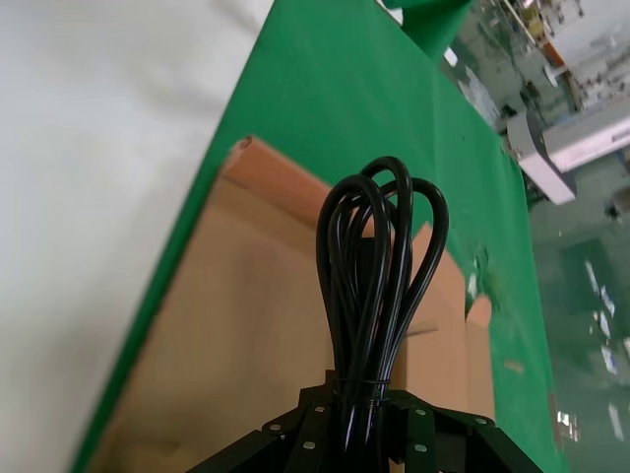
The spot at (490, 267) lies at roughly 57.1 cm from the camera.
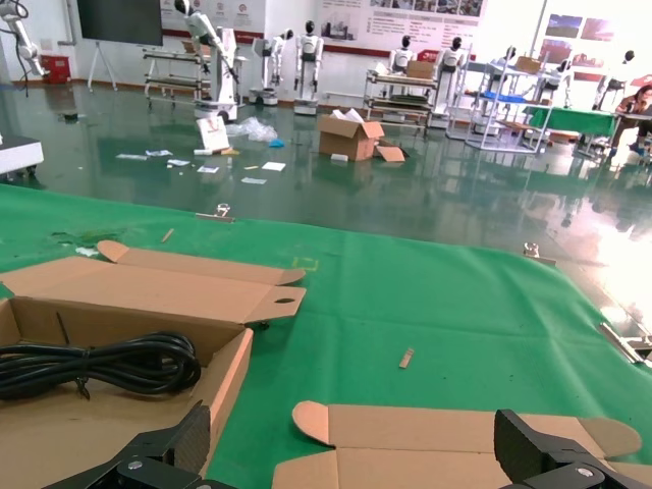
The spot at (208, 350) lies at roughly 39.0 cm from the camera.
